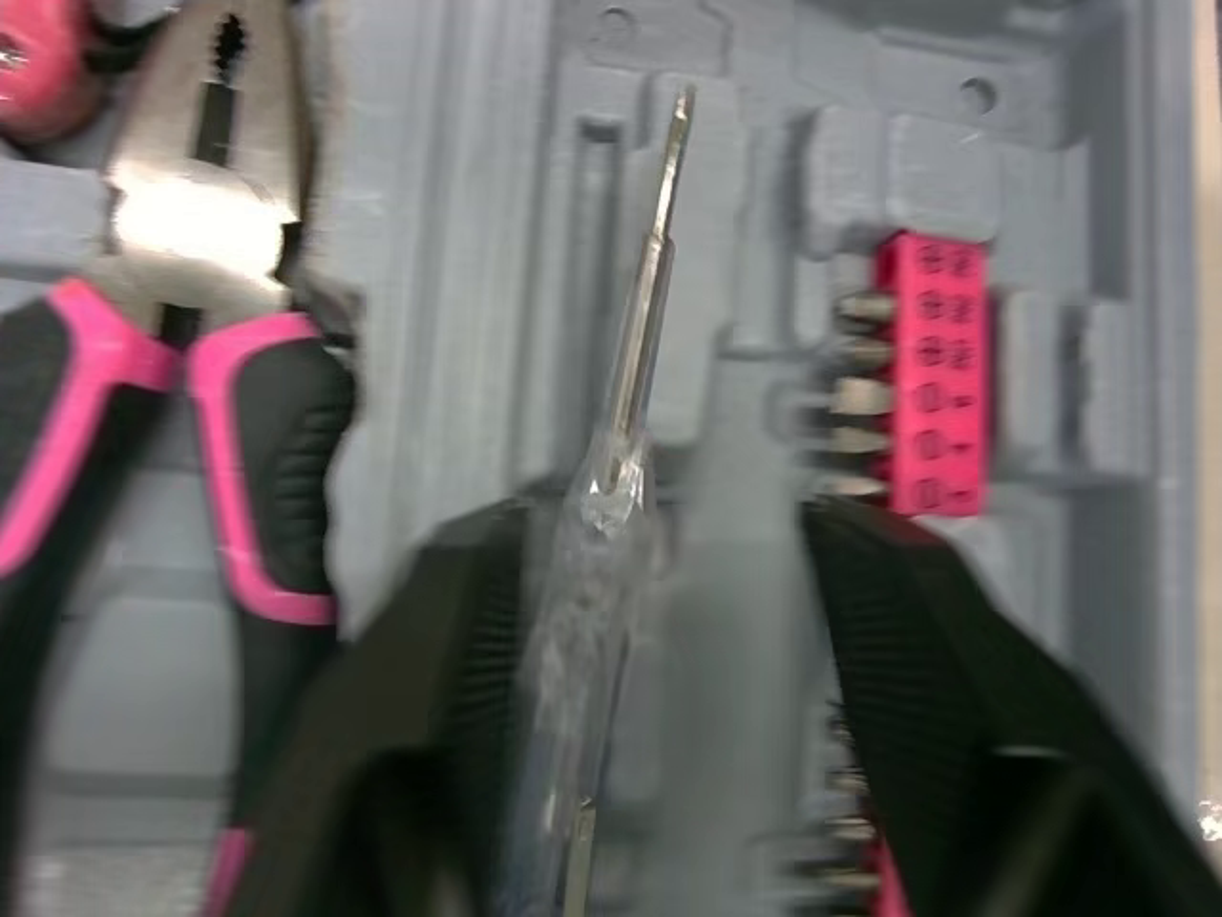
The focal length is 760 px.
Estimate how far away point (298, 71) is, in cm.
11.8
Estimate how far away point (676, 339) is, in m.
0.119
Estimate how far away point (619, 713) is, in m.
0.116
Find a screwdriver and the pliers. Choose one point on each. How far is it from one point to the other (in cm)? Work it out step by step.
Screwdriver: pixel (600, 558), depth ≈ 9.4 cm
Pliers: pixel (205, 167), depth ≈ 11.3 cm
Difference in the image plane ≈ 8.2 cm
Depth difference = 11.3 - 9.4 = 1.9 cm
Total distance = √(difference in the image plane² + depth difference²) = √(8.2² + 1.9²) = 8.4 cm
